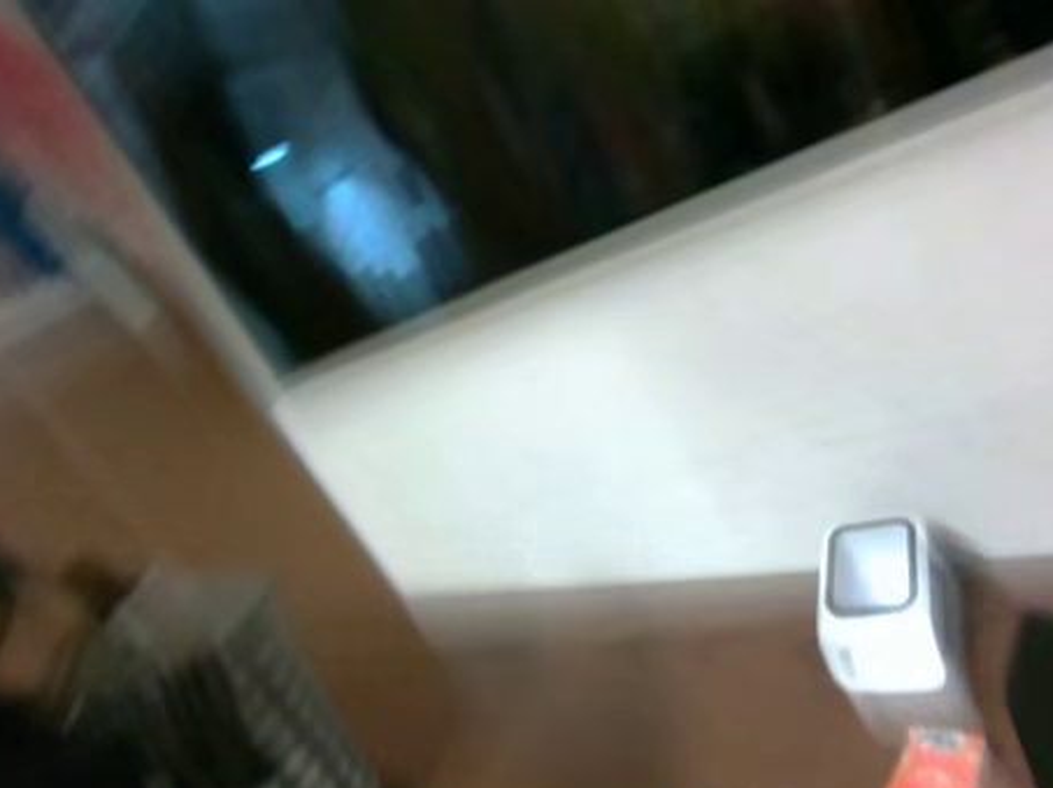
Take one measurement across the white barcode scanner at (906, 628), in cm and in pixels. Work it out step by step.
Actual size ≈ 11.0 cm
Edge pixels: (822, 640), (960, 621)
Size in pixels = sqrt((960 - 822)^2 + (640 - 621)^2) = 139 px
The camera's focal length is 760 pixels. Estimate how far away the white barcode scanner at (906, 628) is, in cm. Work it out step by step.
Distance from the camera = focal length * actual size / size in pixels = 760 * 11.0 / 139 = 60.1 cm
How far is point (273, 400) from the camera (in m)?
1.05
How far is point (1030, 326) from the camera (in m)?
0.53
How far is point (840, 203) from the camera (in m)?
0.55
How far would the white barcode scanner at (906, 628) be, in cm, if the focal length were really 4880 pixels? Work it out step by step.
Distance from the camera = focal length * actual size / size in pixels = 4880 * 11.0 / 139 = 386.2 cm
